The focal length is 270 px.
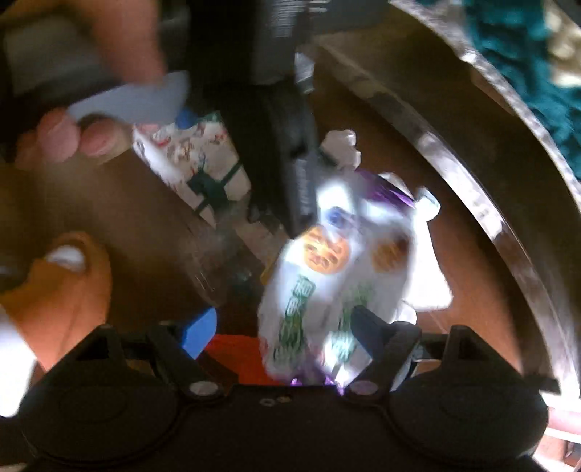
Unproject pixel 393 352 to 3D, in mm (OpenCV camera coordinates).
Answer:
(32, 32, 73)

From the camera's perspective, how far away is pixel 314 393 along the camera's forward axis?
57 mm

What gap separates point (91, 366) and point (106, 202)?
32.1 cm

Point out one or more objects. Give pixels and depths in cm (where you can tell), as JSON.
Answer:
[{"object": "teal quilt", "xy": [523, 54]}, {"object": "cookie wrapper", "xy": [326, 276]}, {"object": "rail", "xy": [472, 182], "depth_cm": 20.3}]

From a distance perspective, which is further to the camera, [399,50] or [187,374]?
[399,50]

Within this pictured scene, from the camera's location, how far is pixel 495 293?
0.260m

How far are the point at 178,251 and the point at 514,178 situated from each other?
0.347 meters

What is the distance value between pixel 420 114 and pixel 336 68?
0.112 meters

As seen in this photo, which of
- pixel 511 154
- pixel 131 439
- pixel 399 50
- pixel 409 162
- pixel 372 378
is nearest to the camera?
pixel 131 439

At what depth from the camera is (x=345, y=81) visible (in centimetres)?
25.7

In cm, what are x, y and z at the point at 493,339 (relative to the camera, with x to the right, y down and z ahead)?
(26.1, 11.5, 25.3)

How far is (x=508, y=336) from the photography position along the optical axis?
25.0cm

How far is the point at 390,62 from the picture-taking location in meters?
0.202

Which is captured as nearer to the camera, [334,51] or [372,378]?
[372,378]

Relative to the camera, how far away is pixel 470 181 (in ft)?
0.672

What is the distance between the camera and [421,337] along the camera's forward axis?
0.083 meters

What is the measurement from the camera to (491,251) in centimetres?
25.6

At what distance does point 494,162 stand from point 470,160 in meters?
0.025
